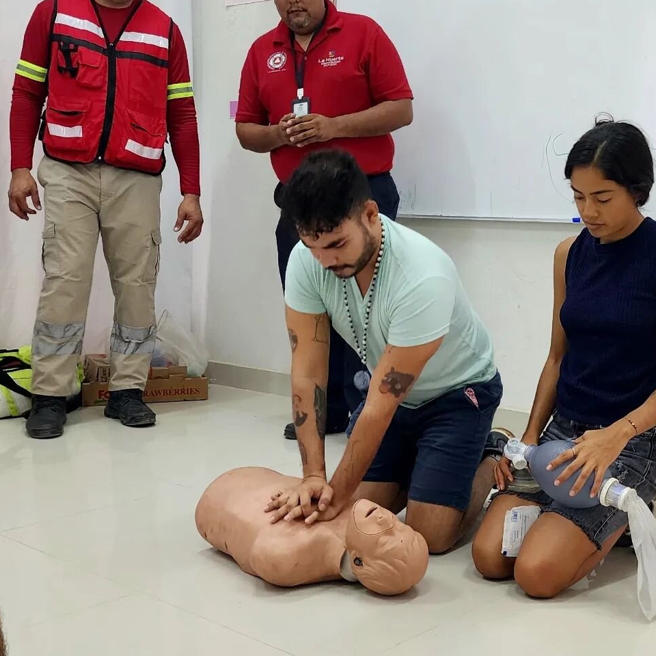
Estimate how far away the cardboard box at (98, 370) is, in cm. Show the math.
Edges: (97, 353), (97, 382)
Actual size: about 10.9 cm
Size in the image = 382 - 353 = 29 px
Focal length: about 1030 px
Depth = focal length * actual size / size in the image = 1030 * 10.9 / 29 = 387.1 cm
